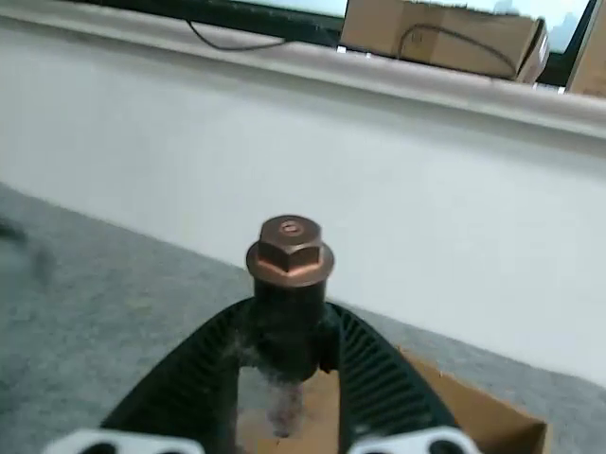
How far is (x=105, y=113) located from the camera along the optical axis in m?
0.548

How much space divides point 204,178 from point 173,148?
5.5 cm

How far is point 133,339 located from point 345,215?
0.812 ft

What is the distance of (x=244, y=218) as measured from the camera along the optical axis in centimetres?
52.2

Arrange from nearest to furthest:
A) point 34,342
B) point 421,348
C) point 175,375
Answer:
1. point 175,375
2. point 34,342
3. point 421,348

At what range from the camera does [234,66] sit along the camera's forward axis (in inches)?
19.00

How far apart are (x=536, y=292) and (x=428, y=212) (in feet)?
0.443

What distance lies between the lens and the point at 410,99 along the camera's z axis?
0.433 meters

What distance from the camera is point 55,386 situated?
0.297 m

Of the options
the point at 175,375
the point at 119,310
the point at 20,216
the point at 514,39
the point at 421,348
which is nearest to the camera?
the point at 175,375

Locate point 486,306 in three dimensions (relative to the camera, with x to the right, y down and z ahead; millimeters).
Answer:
(184, 85, 457)

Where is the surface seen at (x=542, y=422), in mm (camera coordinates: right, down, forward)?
(152, 130, 286)

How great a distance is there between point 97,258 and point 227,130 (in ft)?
0.685

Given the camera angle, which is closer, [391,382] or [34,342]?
[391,382]

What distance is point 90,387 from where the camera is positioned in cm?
30.3

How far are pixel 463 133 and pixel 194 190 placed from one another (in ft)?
1.051

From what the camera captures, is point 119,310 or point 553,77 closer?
point 119,310

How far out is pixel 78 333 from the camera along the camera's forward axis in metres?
0.356

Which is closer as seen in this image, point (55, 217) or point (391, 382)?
point (391, 382)

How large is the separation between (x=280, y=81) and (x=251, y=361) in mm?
414

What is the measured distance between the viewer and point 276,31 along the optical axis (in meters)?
0.530

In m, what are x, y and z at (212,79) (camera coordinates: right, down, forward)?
(-0.117, -0.170, 0.494)

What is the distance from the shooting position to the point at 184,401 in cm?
8.3
